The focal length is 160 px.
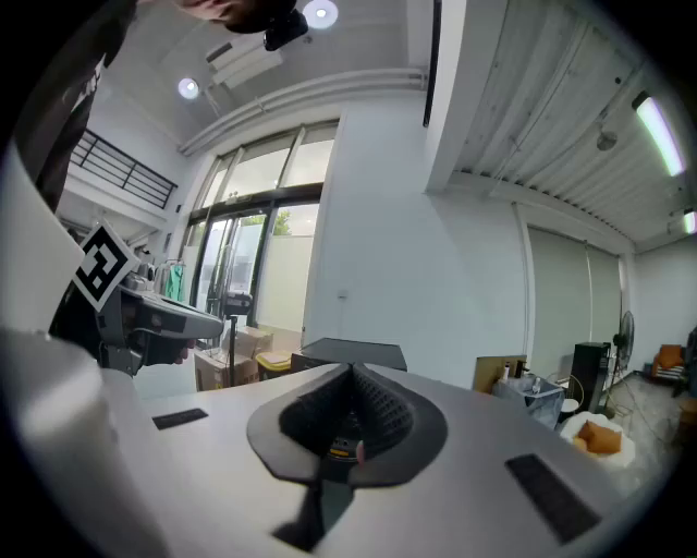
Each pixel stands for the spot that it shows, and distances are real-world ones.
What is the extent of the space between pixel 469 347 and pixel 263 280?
266.0 cm

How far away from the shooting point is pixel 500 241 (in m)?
1.46

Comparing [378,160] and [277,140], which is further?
[277,140]

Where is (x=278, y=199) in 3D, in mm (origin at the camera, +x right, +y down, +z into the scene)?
(-1161, -1269, 2295)

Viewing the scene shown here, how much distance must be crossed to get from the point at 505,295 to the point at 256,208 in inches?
142.53

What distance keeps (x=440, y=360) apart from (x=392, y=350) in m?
0.70

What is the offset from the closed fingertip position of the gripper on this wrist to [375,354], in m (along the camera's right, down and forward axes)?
(0.144, 0.396, 0.851)

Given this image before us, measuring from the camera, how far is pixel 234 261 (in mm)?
2352

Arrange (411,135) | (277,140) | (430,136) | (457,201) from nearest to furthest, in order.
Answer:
(430,136)
(457,201)
(411,135)
(277,140)

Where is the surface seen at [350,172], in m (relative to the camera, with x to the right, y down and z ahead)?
(-0.034, -1.390, 1.890)

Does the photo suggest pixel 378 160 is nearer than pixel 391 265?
No

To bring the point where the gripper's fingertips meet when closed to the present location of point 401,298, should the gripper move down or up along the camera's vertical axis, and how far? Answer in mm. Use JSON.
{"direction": "down", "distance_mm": 108}

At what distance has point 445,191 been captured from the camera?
64.62 inches

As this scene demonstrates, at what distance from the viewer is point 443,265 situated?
5.001 ft

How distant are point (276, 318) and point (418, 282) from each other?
5.962ft

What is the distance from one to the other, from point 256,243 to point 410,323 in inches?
94.94

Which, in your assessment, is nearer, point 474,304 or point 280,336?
point 474,304

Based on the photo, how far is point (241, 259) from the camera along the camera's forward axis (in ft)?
7.64

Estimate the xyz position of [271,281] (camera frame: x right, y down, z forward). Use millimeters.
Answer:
(-1132, 5, 2171)

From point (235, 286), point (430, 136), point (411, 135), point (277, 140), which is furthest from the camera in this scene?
point (277, 140)

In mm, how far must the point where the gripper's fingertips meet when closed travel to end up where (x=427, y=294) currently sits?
1580

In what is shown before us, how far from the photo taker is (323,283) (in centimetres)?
170.3

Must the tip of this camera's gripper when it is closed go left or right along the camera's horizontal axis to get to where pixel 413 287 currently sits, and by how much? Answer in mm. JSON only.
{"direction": "right", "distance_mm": 592}

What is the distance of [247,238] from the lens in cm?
238.0

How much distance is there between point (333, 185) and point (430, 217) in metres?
1.23

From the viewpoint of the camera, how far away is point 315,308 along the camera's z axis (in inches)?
65.88

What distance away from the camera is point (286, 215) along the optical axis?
91.16 inches
